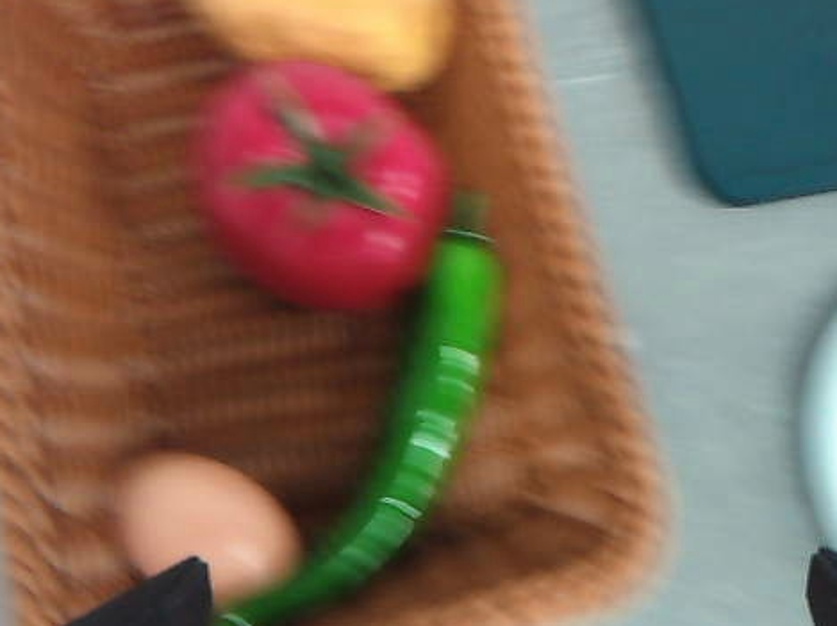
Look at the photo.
Using the green vegetable as the origin, is the tomato at x=323, y=184 up or down along the image's vertical axis? up
Would a finger opening of 20cm be wide enough for the tomato at x=323, y=184? (Y/N) Y
